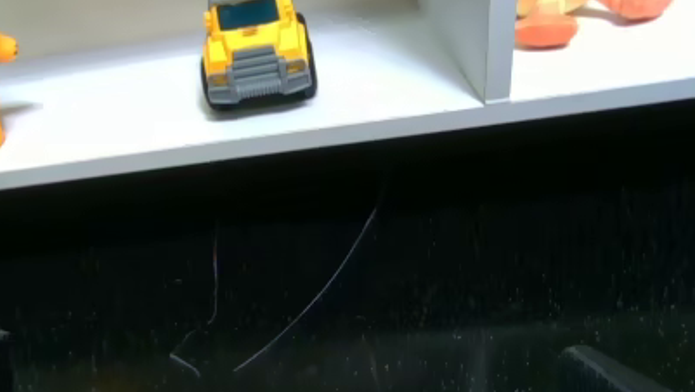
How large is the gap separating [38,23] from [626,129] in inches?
18.06

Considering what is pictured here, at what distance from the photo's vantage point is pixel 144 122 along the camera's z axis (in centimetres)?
31.9

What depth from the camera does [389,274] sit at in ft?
1.092

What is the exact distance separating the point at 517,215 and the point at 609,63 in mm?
101

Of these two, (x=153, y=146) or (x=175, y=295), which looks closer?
(x=153, y=146)

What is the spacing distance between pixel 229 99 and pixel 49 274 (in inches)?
7.14

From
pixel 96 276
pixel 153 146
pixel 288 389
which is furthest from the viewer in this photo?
pixel 96 276

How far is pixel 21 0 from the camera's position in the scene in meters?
0.416

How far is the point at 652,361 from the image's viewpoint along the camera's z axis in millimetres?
275

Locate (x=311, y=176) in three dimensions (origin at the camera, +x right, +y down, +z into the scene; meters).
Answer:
(-0.029, -0.015, 0.428)

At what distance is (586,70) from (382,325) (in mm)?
169

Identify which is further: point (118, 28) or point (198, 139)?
point (118, 28)

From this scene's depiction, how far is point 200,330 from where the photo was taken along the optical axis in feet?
1.002

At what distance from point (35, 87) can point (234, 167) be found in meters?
0.163

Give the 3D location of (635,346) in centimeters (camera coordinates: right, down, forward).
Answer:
(13.1, 6.9, 28.3)

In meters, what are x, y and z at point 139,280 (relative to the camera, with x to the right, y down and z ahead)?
(-0.133, 0.054, 0.344)

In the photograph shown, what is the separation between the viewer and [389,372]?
0.910 ft

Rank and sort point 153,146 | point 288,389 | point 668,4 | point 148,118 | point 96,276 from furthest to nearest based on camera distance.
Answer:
1. point 668,4
2. point 96,276
3. point 148,118
4. point 153,146
5. point 288,389

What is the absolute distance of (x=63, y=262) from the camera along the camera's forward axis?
363mm

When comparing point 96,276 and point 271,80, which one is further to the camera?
point 96,276

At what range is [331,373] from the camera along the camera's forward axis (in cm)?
27.8

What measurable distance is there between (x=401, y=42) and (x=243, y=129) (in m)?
0.136

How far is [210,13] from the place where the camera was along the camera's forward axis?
314 mm
